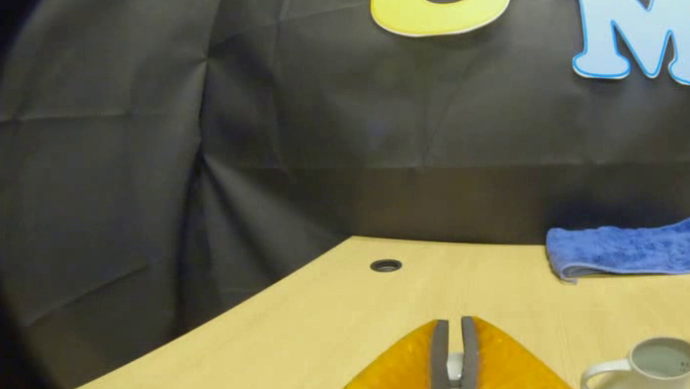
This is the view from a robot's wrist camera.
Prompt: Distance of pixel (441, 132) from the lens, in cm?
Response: The depth is 59.0 centimeters.

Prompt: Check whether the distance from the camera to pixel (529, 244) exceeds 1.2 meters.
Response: No

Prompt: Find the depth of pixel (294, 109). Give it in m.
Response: It's 0.708 meters away.

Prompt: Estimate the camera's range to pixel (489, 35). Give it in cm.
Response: It's roughly 50.1 centimeters from the lens.

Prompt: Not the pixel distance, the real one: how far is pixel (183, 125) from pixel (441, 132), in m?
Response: About 0.652 meters.

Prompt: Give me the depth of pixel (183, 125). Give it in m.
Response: The camera is 0.738 meters from pixel (183, 125).

